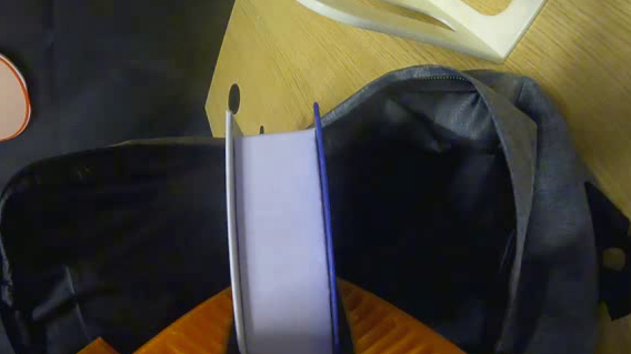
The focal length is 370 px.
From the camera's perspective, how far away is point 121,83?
56.0 cm

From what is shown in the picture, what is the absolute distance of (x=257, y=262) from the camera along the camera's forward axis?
11.7 centimetres

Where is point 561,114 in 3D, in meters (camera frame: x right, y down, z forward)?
(0.131, -0.032, 0.152)

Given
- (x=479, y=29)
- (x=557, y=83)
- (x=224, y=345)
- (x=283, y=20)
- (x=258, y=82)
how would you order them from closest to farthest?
(x=224, y=345) → (x=557, y=83) → (x=479, y=29) → (x=283, y=20) → (x=258, y=82)

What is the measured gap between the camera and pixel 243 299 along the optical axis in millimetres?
112

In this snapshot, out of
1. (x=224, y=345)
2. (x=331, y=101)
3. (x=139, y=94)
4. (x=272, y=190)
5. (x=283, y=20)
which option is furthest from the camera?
(x=139, y=94)

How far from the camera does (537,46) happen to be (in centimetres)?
15.6

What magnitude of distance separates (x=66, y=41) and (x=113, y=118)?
22.4 cm

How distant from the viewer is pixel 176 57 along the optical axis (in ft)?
1.895

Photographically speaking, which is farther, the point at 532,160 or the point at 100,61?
the point at 100,61

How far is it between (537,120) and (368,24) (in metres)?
0.099

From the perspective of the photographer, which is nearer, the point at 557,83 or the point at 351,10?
the point at 351,10

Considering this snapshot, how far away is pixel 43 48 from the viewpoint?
0.407 metres

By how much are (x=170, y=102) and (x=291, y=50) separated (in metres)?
0.385

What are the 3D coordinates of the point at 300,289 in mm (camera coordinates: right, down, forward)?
(-4, 43, 114)

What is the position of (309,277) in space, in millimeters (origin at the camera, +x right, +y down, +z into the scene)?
(-1, 39, 115)

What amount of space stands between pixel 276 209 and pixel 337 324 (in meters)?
0.050

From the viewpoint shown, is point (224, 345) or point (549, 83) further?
point (549, 83)

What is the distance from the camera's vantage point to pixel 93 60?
485 millimetres

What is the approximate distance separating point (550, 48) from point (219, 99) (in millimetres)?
588

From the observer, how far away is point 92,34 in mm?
443

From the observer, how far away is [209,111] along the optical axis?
0.707 metres

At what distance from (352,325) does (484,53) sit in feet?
0.524
